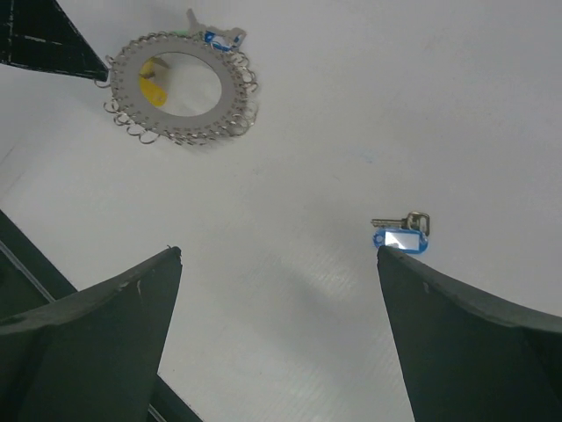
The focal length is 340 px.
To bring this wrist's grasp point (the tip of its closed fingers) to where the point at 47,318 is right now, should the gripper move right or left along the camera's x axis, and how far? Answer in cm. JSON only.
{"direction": "left", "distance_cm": 5.0}

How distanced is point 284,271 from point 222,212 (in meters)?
0.092

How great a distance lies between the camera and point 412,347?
0.370ft

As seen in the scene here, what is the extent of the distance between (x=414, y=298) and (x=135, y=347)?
3.50 inches

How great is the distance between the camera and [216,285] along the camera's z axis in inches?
13.77

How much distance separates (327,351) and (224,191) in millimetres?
192

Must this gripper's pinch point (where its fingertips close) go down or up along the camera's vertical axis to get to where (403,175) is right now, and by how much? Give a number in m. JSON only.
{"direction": "up", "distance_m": 0.057}

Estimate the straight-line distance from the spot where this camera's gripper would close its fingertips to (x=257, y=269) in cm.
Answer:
19.9

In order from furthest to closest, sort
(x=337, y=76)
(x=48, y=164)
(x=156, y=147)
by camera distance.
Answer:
(x=48, y=164) → (x=156, y=147) → (x=337, y=76)

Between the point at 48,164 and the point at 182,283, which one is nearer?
the point at 182,283

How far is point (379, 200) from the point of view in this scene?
1.089 feet

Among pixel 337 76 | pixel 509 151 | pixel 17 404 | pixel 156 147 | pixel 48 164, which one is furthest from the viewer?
pixel 48 164

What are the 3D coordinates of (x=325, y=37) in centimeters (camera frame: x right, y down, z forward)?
(4.9, -20.1, 38.4)

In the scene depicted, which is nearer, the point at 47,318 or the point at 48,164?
the point at 47,318

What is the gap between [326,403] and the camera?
30.4cm

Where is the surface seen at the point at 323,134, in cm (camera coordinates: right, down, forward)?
(4.4, -8.4, 35.9)

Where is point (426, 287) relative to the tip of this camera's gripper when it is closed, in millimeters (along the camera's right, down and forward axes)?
(44, 4, -48)

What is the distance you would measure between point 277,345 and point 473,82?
1.053ft

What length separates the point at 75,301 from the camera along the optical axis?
8.8 centimetres

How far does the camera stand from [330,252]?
1.087ft

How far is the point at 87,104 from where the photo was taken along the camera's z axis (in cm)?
44.0

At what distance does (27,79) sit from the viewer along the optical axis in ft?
1.555

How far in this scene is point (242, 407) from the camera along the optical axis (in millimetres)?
319

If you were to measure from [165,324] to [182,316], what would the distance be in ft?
0.779

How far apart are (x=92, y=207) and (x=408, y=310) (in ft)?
1.297

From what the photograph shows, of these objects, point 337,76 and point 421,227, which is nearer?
point 421,227

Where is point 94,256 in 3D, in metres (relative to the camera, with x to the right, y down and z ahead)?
(-0.214, 0.046, 0.389)
